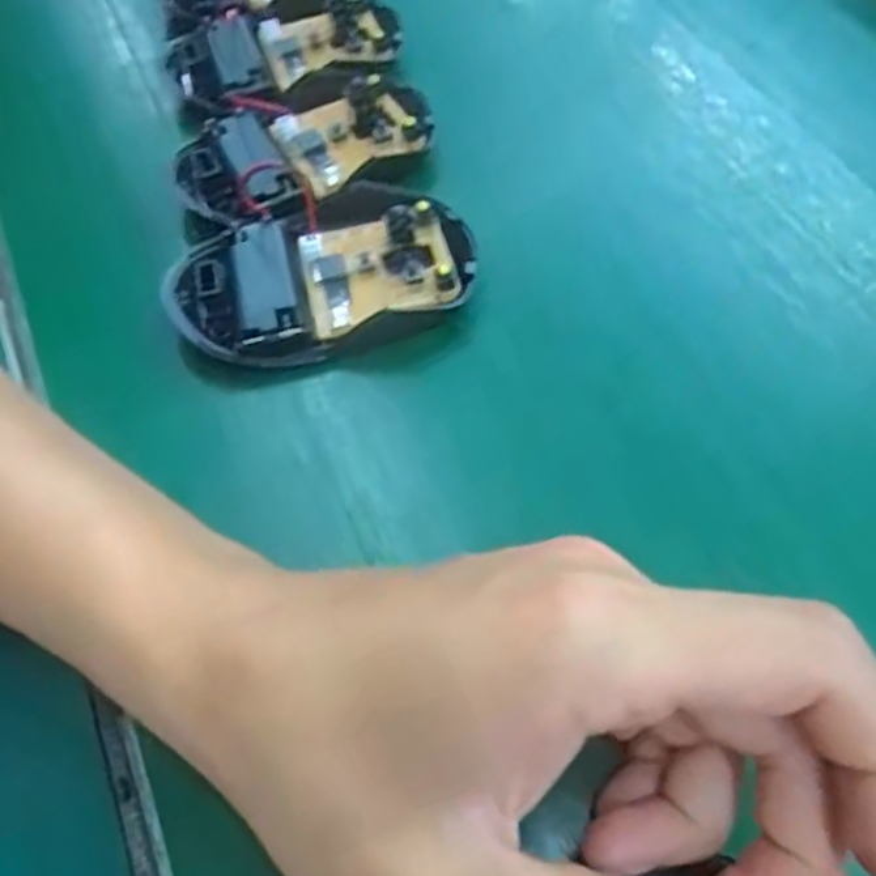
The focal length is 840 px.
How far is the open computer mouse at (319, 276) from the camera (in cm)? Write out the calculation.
Opposite edges: (180, 333), (465, 225)
Real size ≈ 9.9 cm
Apparent size = √((465 − 180)² + (333 − 225)²) = 305 px
Distance from the camera = focal length × real size / apparent size = 840 × 9.9 / 305 = 27.3 cm
